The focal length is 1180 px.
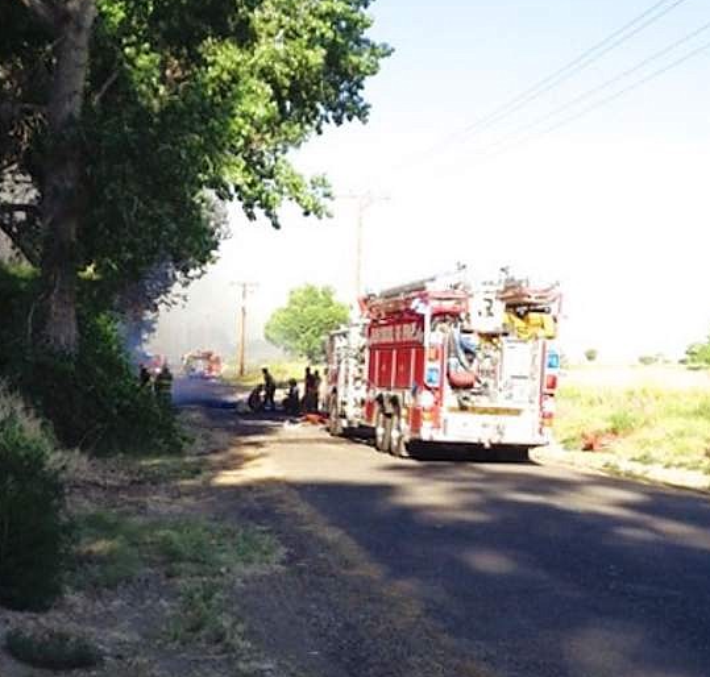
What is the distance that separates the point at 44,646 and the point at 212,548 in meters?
4.31

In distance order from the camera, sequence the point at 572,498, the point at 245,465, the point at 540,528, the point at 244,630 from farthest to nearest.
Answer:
1. the point at 245,465
2. the point at 572,498
3. the point at 540,528
4. the point at 244,630

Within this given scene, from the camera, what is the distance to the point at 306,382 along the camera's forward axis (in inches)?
1504

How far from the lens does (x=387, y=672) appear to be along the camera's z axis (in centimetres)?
680

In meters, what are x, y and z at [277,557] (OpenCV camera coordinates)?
(-0.69, 1.94, 10.47)

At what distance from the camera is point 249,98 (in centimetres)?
2145

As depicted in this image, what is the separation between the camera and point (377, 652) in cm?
726

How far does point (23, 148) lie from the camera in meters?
20.8

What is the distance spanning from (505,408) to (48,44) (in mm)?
10368

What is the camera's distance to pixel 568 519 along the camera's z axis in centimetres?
1359

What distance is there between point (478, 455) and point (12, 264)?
1243 cm

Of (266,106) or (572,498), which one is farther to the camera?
(266,106)

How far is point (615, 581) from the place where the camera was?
388 inches

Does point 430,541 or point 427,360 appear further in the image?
point 427,360

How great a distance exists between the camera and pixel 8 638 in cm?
621

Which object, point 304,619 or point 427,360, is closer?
point 304,619

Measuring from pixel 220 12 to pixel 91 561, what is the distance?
13.6 meters

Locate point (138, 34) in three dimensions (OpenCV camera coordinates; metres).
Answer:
(-3.92, -5.50, 21.43)

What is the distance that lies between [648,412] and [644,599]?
23.5 metres

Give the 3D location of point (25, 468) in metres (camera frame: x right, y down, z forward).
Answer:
(-2.14, 0.84, 7.68)

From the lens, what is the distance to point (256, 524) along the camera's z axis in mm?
12496

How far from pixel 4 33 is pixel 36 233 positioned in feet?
12.1

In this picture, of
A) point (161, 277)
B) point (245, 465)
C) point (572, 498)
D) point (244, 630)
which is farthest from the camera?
point (161, 277)
